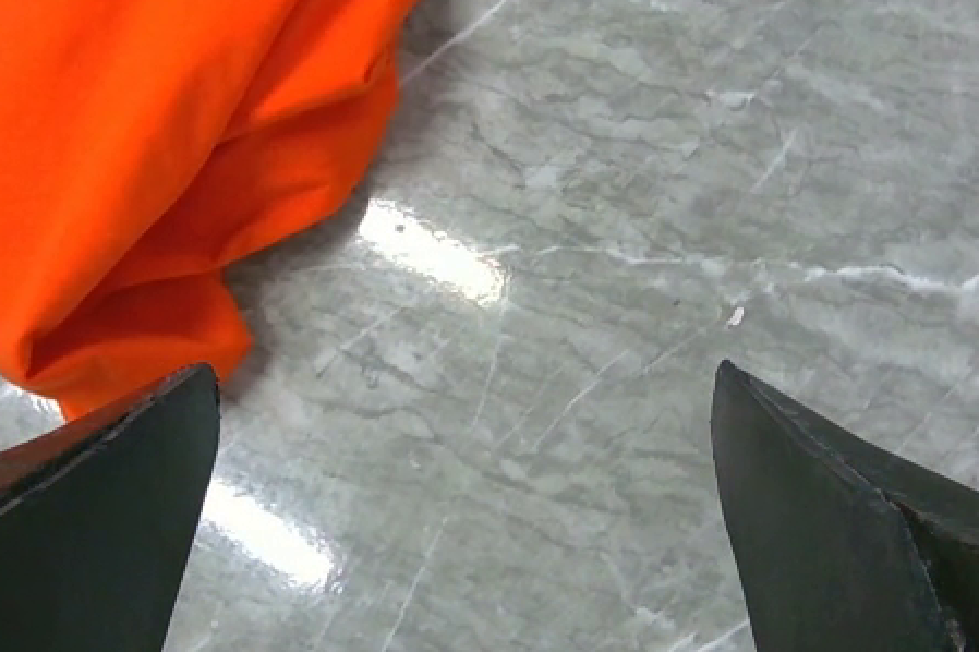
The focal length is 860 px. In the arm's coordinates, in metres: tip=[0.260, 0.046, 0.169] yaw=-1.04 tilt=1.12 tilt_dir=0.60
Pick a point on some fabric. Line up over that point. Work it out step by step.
Fabric: at (140, 40)
Spot straight below the gripper: (548, 442)
Offset right in the picture ~ -0.128 m
Offset up in the picture ~ 0.128 m
Picture right, in the arm's axes = (cos(yaw), sin(yaw)) = (cos(-1.04), sin(-1.04)) = (0.506, -0.862)
Picture up, in the arm's axes = (-sin(yaw), cos(yaw)) = (0.862, 0.506)
Move = offset right * picture right + offset up * picture up = -0.128 * (0.506, -0.862) + 0.128 * (0.862, 0.506) = (0.046, 0.175) m
New position = tip + move = (0.260, 0.046) + (0.046, 0.175) = (0.306, 0.221) m
Distance to move = sqrt(0.046**2 + 0.175**2) = 0.181 m
Already lined up (within 0.02 m)? 0.181 >= 0.02, so no
